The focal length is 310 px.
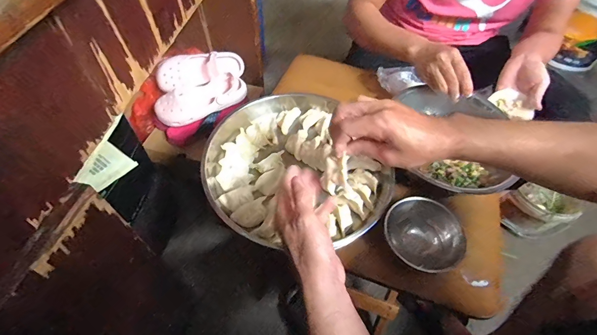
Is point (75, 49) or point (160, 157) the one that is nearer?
point (75, 49)

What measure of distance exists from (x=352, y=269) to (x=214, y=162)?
0.977ft

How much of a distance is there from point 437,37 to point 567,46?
1.24 meters

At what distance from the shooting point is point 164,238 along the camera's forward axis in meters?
0.85

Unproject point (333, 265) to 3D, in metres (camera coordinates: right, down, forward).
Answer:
(0.036, 0.100, 0.319)

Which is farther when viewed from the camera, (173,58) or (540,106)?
(173,58)

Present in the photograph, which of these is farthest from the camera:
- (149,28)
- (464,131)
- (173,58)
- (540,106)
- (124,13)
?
(173,58)

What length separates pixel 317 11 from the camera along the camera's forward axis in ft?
5.77

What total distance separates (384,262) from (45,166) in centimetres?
45.0

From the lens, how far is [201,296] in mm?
832

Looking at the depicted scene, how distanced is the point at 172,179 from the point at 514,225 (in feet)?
3.57

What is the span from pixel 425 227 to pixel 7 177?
1.674ft

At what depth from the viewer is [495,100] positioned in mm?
621

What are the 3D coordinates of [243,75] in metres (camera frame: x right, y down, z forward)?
(-0.183, -0.308, 1.051)

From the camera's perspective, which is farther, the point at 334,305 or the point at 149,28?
the point at 149,28

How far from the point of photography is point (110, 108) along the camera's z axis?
0.41 metres

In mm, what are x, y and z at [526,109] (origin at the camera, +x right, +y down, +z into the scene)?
(430, -110, 593)

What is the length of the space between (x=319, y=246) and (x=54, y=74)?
1.047 ft

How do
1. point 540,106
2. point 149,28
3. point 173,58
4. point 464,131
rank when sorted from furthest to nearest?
point 173,58
point 540,106
point 149,28
point 464,131

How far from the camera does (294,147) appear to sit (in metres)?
0.59

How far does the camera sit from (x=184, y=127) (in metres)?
0.85

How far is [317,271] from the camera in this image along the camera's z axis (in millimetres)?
308

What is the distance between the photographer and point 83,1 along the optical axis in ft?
1.12
